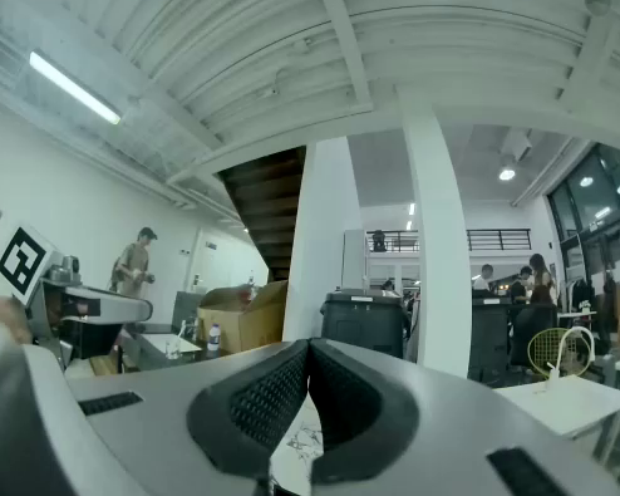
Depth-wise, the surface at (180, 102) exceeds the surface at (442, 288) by 57 centimeters.
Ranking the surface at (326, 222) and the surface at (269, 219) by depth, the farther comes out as the surface at (269, 219).
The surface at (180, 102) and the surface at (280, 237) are 195 centimeters apart.
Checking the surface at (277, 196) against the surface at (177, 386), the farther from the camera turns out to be the surface at (277, 196).
